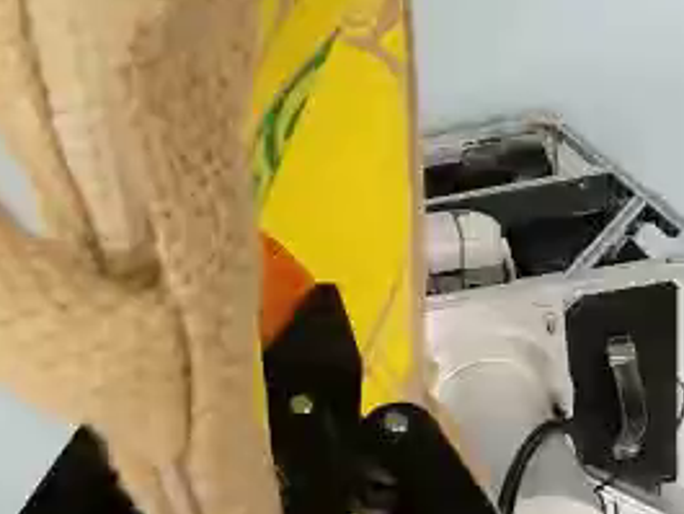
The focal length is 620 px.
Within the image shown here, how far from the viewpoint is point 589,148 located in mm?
1017

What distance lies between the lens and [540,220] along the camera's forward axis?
94.6 centimetres

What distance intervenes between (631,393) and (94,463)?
82.2cm

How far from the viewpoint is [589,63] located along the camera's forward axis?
1.171m

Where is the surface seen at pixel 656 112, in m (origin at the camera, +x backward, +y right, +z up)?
(-1.226, 0.591, 0.280)

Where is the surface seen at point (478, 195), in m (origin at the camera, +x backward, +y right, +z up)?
(-0.928, 0.196, 0.094)

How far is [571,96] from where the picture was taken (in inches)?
47.27

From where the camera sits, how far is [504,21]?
44.09 inches

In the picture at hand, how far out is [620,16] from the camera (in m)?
1.131

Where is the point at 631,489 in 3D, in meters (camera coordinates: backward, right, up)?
(-0.815, 0.329, -0.262)

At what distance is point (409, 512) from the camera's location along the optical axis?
0.129 metres

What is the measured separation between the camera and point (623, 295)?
0.778 meters

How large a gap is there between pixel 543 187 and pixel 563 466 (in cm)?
42.0

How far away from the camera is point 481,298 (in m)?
0.725

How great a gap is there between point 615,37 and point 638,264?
61.0 cm
